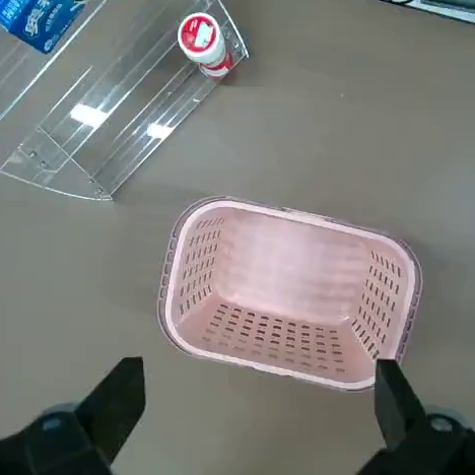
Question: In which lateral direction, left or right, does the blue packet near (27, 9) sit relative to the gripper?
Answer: left

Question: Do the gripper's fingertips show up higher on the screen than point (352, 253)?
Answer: no

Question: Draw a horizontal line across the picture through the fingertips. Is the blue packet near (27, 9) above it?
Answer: yes

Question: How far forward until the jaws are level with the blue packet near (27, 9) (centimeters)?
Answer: 22.9 centimeters

